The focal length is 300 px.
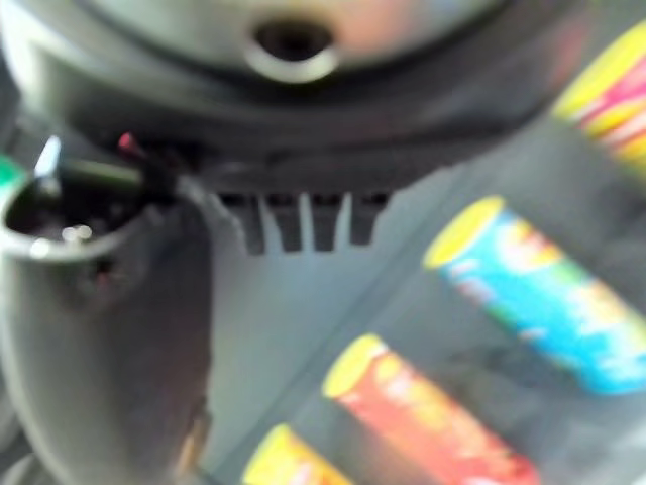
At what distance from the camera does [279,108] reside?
4.7 centimetres

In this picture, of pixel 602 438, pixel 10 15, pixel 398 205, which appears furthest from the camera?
pixel 398 205

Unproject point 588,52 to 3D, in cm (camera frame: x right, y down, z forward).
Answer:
(30.8, -23.2, 34.6)

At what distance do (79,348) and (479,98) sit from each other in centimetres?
8.0

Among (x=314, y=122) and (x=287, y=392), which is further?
(x=287, y=392)

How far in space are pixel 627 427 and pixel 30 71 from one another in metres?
0.356

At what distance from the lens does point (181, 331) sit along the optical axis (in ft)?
0.222

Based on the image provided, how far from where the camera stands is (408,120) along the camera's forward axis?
50 mm

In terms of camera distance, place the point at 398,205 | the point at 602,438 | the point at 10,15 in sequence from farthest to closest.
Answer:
the point at 398,205, the point at 602,438, the point at 10,15

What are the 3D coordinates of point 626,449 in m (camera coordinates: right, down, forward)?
(0.218, 0.140, 0.212)

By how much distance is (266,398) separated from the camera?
0.486 m

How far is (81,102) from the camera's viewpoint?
46mm

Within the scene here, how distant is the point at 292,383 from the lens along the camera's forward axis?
1.559 ft

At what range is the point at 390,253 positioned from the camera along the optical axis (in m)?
0.423

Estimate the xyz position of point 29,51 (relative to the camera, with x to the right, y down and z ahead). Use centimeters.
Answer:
(-4.0, -2.8, 4.1)

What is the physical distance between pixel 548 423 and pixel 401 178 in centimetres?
32.8

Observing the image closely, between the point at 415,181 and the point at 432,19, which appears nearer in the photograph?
the point at 432,19

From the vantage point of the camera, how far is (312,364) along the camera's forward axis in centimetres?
46.6

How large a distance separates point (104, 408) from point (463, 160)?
88 mm

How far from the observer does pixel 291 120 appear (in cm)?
4.9

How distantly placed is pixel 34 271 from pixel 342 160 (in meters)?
0.054

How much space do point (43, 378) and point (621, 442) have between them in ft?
1.103

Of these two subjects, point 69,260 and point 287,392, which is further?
point 287,392
